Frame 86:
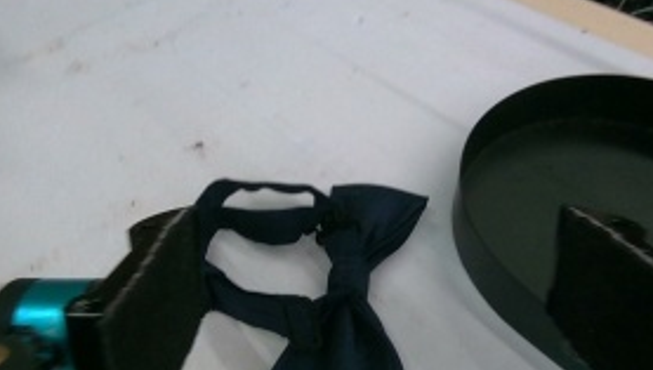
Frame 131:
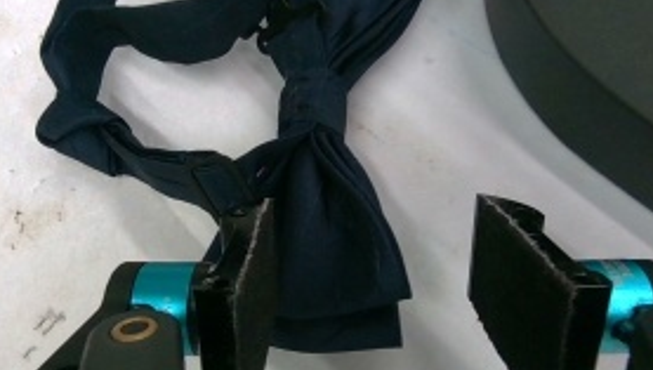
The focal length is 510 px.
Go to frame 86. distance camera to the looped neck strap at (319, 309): 7.6 inches
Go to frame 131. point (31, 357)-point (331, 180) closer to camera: point (331, 180)
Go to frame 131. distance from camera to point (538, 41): 4.6 inches
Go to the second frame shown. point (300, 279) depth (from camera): 4.1 inches
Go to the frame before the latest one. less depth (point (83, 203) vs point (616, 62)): point (83, 203)
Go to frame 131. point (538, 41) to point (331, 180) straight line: 2.3 inches
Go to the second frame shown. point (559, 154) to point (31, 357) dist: 6.0 inches
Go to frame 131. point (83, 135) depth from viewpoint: 5.6 inches
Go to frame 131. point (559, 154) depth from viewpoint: 5.3 inches
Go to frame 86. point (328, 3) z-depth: 15.3 inches
